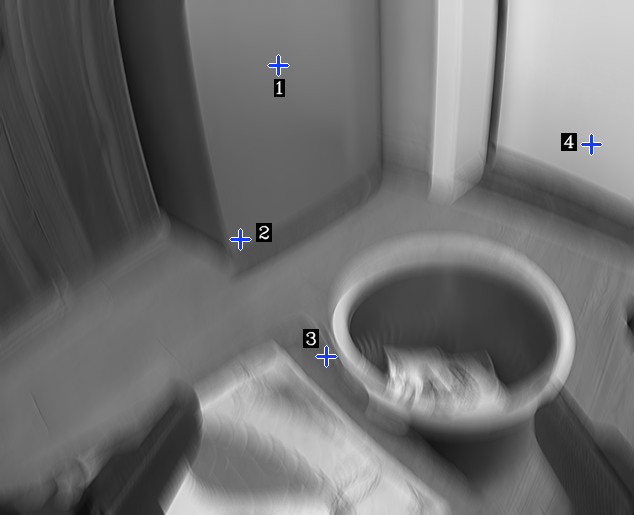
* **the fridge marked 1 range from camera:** 825 millimetres
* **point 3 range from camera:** 449 millimetres
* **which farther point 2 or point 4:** point 4
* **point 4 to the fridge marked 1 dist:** 988 millimetres
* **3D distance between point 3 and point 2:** 545 millimetres
